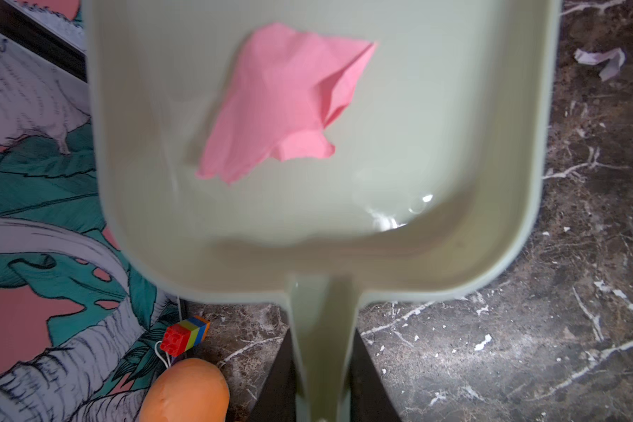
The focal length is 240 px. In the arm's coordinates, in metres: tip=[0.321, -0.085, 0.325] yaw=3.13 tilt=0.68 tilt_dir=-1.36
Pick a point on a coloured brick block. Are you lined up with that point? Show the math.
Coloured brick block: at (185, 334)
Spot straight below the gripper: (354, 274)
Gap right in the image: about -0.268 m
Gap up in the image: about -0.084 m
Image right, in the arm's axes = (cos(yaw), sin(yaw)) = (cos(3.13), sin(3.13)) = (-1.000, 0.012)
Image up, in the arm's axes = (-sin(yaw), cos(yaw)) = (-0.012, -1.000)
Move = gap right * image right + gap up * image up = -0.268 * (-1.000, 0.012) + (-0.084) * (-0.012, -1.000) = (0.269, 0.081) m
New position = tip + move = (0.321, -0.085) + (0.269, 0.081) = (0.590, -0.004) m
Length of the move = sqrt(0.269^2 + 0.081^2) = 0.281 m
Lined up (within 0.02 m)? 0.281 >= 0.02, so no
